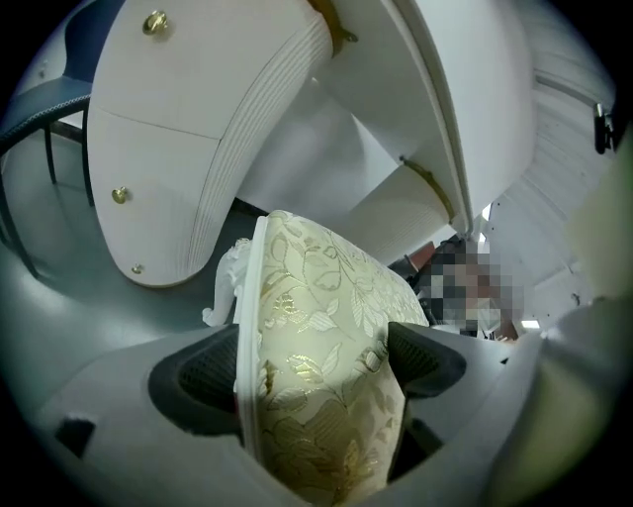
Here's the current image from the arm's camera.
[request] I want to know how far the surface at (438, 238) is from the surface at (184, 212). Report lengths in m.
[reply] 2.069 meters
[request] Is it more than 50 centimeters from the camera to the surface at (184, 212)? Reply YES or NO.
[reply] NO
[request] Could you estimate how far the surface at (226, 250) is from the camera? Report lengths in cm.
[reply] 60.4 centimeters
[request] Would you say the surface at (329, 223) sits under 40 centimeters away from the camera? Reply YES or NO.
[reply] NO
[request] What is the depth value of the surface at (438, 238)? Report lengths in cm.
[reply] 144.6 centimeters
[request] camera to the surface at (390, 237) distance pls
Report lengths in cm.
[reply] 48.4 centimeters
